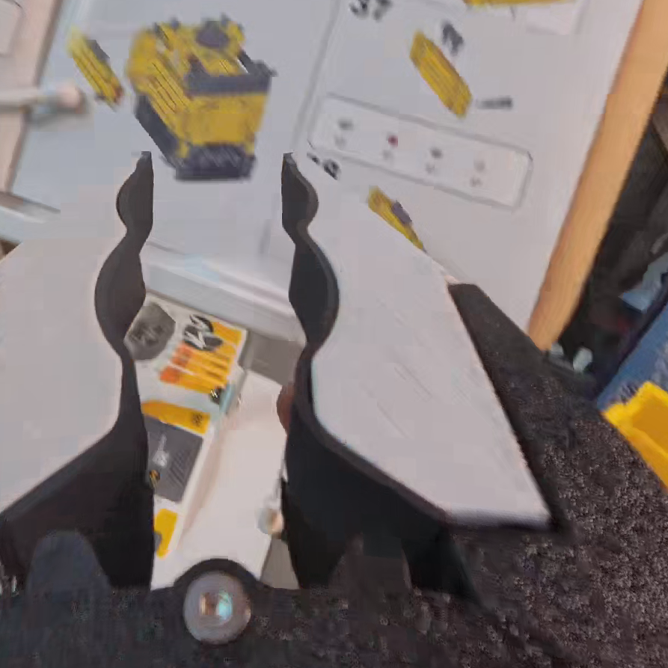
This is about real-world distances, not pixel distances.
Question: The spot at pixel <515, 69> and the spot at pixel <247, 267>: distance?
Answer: ~10.9 cm.

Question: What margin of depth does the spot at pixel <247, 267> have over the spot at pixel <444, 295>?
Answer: ~10.9 cm.

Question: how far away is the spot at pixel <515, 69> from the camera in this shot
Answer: ~19.6 cm.

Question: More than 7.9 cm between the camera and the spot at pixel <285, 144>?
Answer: Yes.

